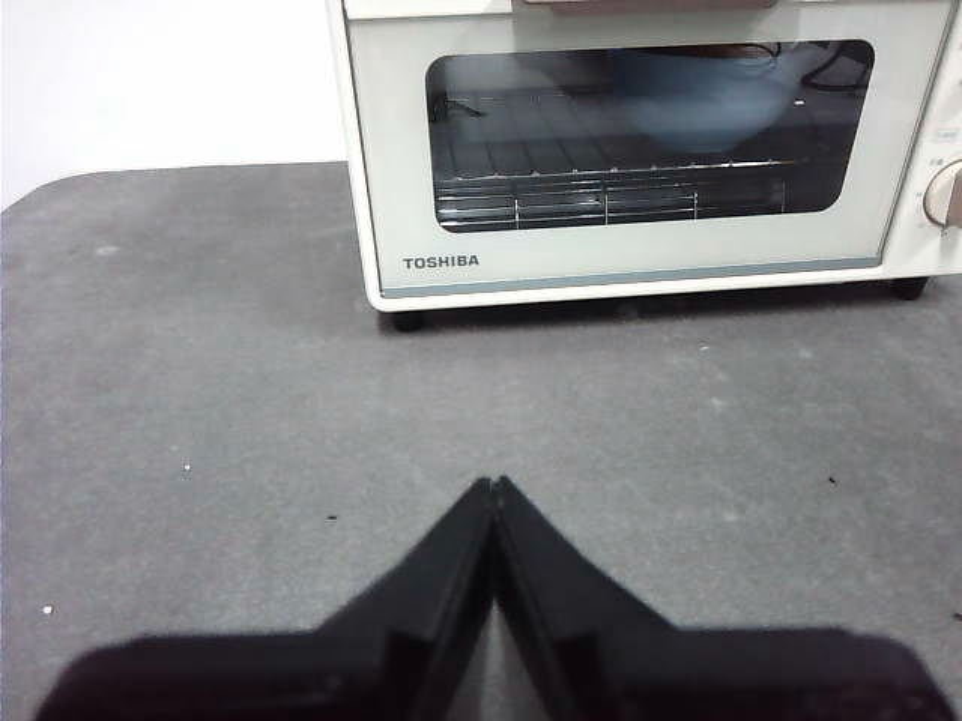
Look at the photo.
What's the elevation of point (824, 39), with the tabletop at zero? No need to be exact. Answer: about 15 centimetres
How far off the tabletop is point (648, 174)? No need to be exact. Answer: about 9 centimetres
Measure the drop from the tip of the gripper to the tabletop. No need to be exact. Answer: about 12 centimetres
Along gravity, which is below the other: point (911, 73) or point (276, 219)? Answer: point (276, 219)
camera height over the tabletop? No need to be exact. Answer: about 21 centimetres
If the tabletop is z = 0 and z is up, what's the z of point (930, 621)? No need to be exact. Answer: about 0 centimetres
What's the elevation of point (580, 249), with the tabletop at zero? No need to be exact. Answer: about 5 centimetres
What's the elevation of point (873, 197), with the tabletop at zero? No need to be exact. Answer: about 8 centimetres
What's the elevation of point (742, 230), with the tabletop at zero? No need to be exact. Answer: about 6 centimetres
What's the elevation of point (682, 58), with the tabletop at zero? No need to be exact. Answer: about 15 centimetres
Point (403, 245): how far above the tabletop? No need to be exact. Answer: about 6 centimetres
